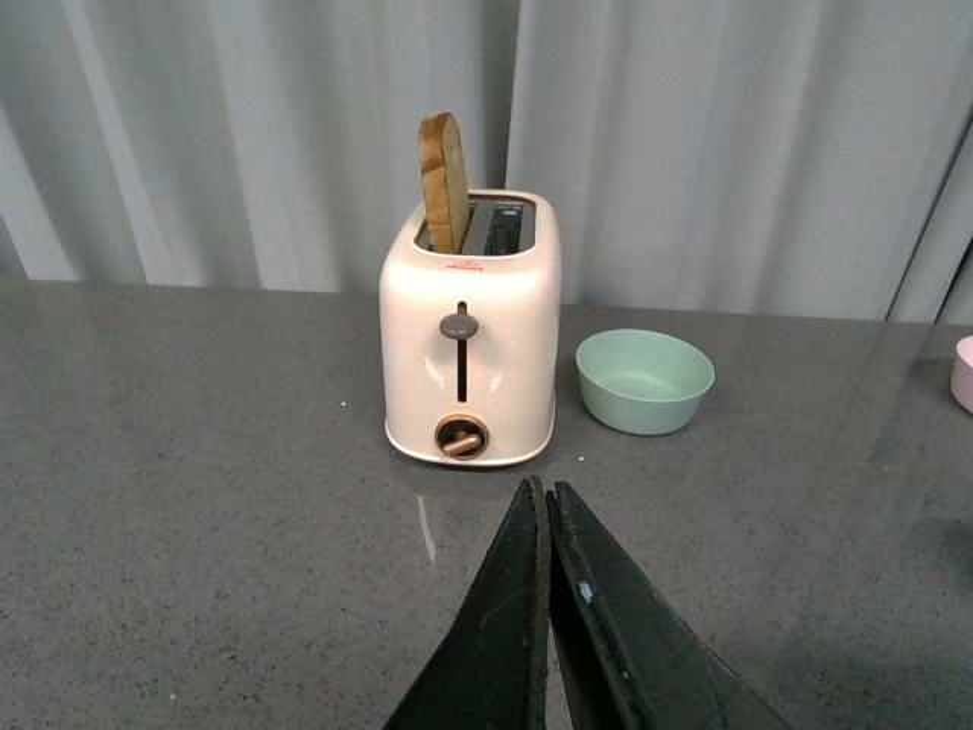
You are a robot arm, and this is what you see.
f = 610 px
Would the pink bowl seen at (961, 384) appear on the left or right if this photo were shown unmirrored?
right
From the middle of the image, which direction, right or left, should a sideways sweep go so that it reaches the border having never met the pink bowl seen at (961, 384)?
left
